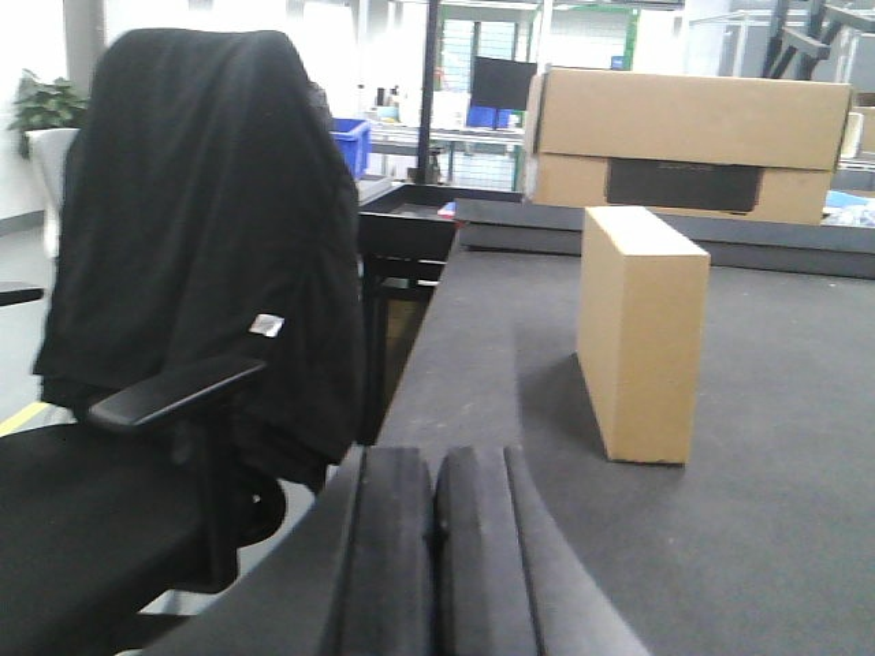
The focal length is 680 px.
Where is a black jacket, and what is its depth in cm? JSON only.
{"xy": [207, 302], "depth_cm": 95.4}
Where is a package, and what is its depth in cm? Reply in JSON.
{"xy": [643, 335], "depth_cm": 42.4}
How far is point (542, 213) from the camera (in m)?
1.08
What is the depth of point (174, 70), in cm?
99.0
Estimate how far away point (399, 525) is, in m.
0.09
